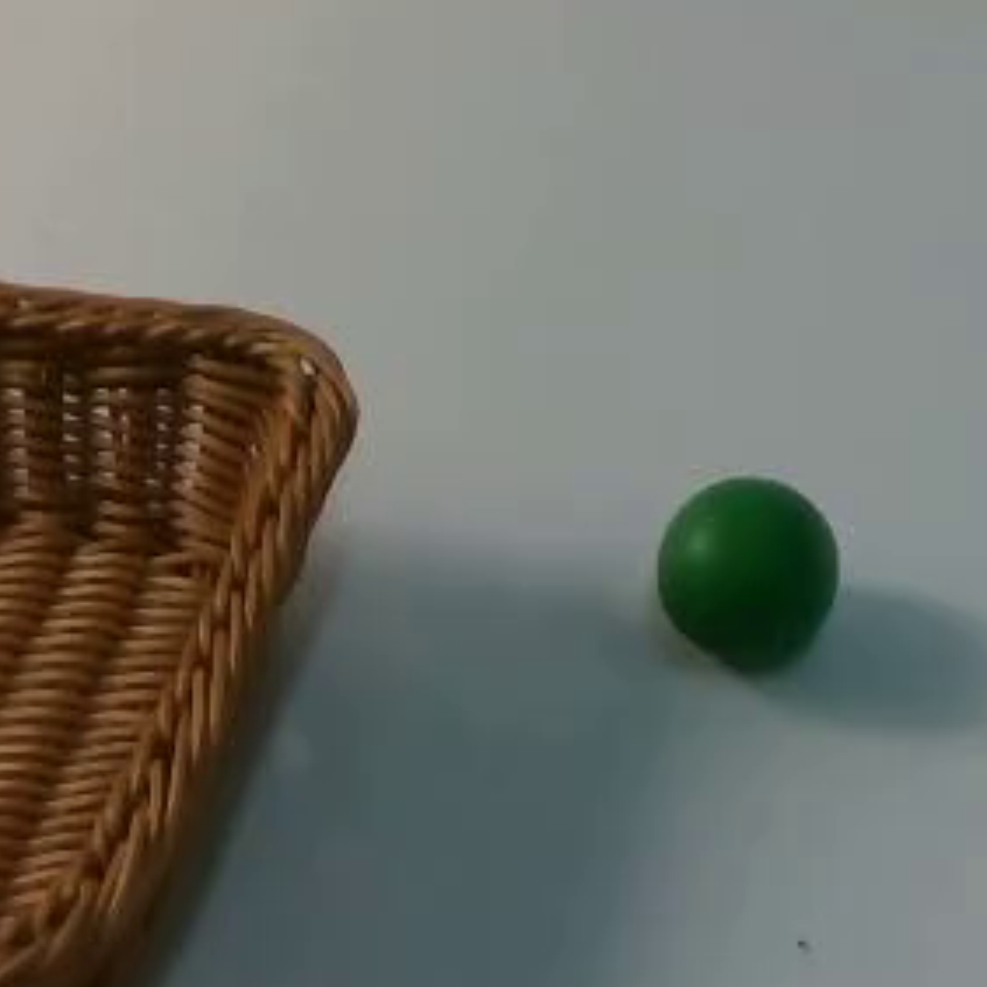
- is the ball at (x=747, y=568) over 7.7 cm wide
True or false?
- False
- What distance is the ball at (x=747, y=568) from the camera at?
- Approx. 49.7 cm
